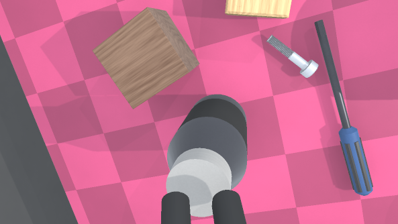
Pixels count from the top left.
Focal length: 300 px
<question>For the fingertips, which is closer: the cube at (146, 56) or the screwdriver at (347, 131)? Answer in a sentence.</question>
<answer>Between the cube at (146, 56) and the screwdriver at (347, 131), the closer to the fingers is the cube.</answer>
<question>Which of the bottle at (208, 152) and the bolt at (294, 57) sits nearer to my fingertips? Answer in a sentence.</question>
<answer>Given the bottle at (208, 152) and the bolt at (294, 57), the closer one to the gripper is the bottle.</answer>
